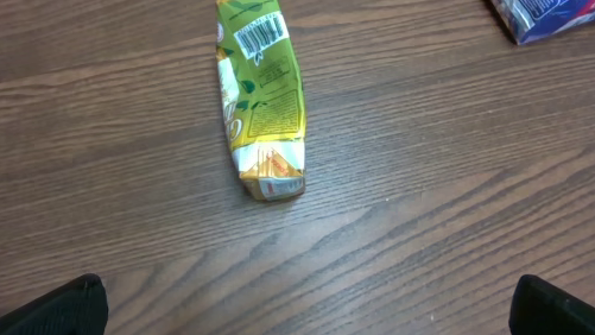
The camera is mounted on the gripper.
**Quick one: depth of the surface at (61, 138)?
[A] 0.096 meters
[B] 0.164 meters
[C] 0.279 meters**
C

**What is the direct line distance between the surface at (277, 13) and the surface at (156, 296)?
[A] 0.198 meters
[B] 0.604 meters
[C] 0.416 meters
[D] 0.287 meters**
A

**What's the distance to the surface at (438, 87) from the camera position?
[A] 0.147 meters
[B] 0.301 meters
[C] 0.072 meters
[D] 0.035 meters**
B

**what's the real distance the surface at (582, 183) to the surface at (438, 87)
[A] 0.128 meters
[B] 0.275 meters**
A

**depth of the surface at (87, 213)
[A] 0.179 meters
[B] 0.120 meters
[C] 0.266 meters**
C

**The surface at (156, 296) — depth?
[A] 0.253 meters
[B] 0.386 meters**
A

